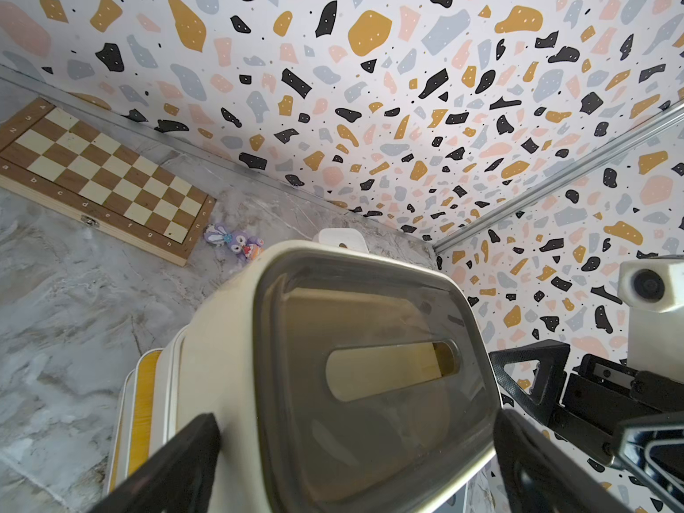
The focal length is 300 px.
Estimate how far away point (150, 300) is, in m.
0.416
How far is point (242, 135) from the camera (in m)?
0.571
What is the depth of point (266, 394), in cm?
9.6
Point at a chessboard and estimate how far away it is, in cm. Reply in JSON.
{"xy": [47, 156], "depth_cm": 37.5}
